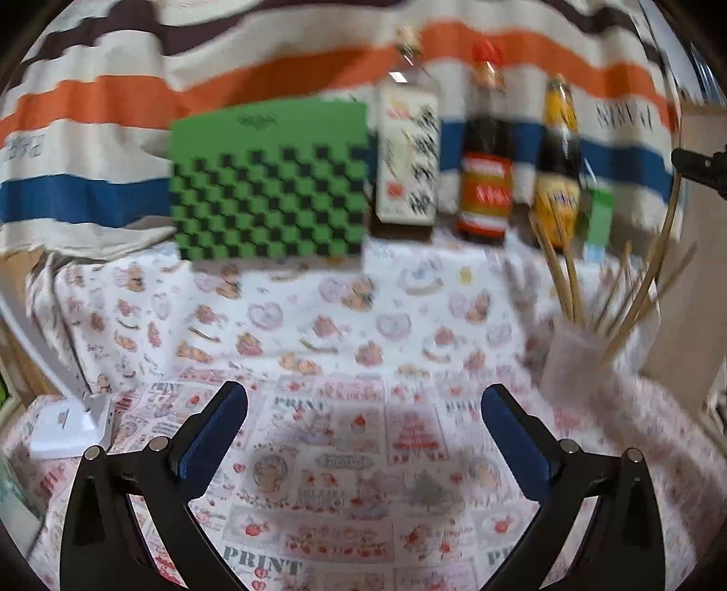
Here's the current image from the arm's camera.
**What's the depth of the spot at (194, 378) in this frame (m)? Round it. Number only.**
0.28

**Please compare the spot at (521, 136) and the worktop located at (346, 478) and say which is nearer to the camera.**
worktop located at (346, 478)

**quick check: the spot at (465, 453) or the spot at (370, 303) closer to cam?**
spot at (465, 453)

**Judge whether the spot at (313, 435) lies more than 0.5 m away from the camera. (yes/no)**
No.

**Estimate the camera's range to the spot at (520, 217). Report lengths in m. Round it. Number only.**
0.34

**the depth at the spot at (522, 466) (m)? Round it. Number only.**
0.07

